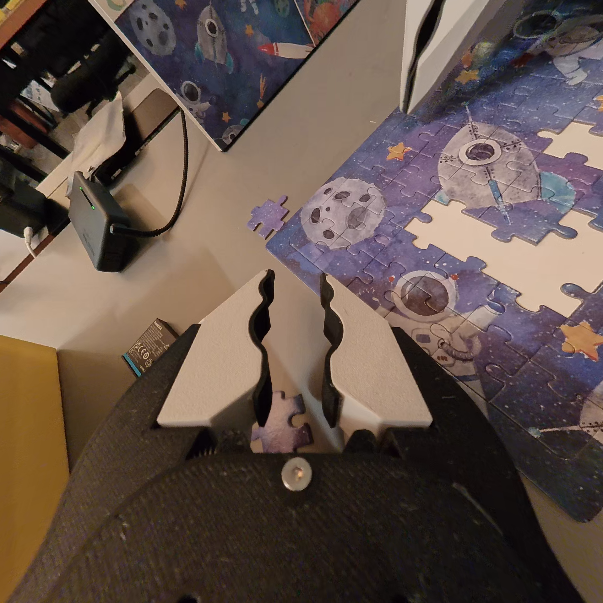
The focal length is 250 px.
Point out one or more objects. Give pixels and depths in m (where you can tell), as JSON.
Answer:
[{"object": "space-themed jigsaw puzzle", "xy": [359, 258], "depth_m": 0.168}, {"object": "small black pack", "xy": [150, 345], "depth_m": 0.191}, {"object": "black cable", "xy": [185, 170]}]

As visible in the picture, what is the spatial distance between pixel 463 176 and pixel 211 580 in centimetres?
20.9

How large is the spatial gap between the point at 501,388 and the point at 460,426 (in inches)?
3.11

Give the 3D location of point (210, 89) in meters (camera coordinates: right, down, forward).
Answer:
(-0.084, -0.196, 0.234)

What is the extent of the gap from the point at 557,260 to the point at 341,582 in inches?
6.53

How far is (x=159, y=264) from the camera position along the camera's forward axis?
0.786 feet

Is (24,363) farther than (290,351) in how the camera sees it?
Yes

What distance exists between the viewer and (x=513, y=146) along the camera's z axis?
6.15 inches

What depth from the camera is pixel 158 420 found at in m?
0.063

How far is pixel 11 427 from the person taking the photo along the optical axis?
175 mm

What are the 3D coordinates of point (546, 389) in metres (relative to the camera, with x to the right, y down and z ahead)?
(0.109, 0.039, 0.113)

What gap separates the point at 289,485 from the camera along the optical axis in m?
0.049

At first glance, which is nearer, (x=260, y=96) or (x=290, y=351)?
(x=290, y=351)

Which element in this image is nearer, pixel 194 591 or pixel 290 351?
pixel 194 591

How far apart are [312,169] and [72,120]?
150.03 inches

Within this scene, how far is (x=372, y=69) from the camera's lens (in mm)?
227

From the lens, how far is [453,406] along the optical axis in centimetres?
6.7

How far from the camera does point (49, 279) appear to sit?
0.302m
